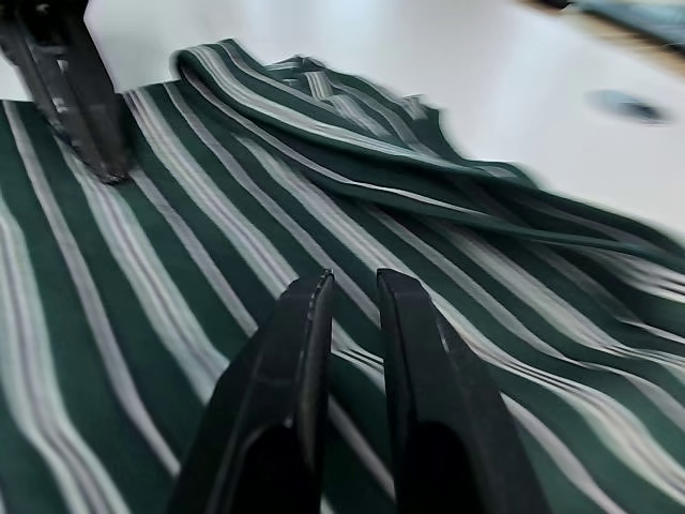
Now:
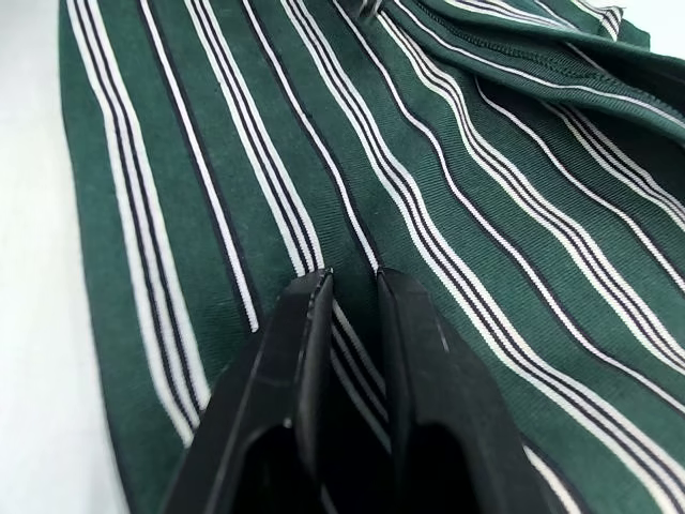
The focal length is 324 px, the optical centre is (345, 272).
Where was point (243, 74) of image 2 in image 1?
[133, 218]
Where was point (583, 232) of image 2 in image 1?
hidden
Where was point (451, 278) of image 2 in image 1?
hidden
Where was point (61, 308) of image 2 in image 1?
out of view
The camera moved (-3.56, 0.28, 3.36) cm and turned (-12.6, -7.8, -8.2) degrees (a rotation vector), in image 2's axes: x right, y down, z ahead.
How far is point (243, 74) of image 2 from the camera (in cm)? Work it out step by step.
Same point in image 1: (133, 218)
Lens distortion: small
Without the rotation = (133, 218) rotated by (12.6, 7.8, 8.2) degrees = (193, 121)
Shift in x = 193 - 243 = -50 px
Pixels from centre = 193 - 345 = -152 px
Depth = (focal length * move right - pixels from centre * move ahead) / shift = (324 * (-3.56) - (-152) * 3.36) / (-50) = (-1153.44 - (-510.72)) / (-50) = -642.72 / (-50) = 12.9 cm
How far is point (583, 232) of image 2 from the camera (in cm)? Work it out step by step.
Same point in image 1: hidden, so can't triangulate
Estimated depth ≈ 10.9 cm
